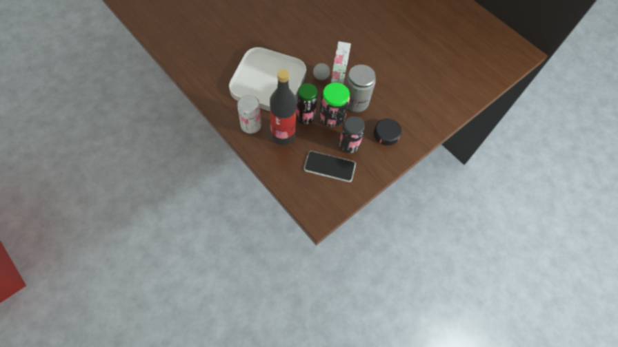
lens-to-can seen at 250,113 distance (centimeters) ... 129
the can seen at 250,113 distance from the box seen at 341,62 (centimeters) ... 31
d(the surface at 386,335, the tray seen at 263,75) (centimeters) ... 126
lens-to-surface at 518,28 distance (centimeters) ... 164
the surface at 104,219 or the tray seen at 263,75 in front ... tray seen at 263,75
